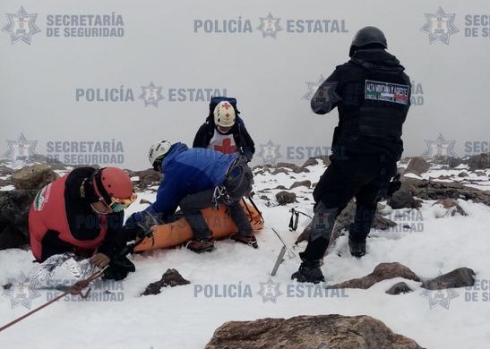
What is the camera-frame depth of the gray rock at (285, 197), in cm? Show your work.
Opposite edges: (275, 197), (296, 197)
Real span parallel to the image plane ~ 40.6 cm
Apparent span = 296 - 275 = 21 px
Focal length ~ 460 px
Depth = focal length * real span / apparent span = 460 * 40.6 / 21 = 889.3 cm
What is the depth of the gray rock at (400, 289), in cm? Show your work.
Opposite edges: (385, 292), (410, 287)
Real span parallel to the image plane ~ 22.6 cm
Apparent span = sqrt((410 - 385)**2 + (292 - 287)**2) = 25 px
Depth = focal length * real span / apparent span = 460 * 22.6 / 25 = 415.8 cm
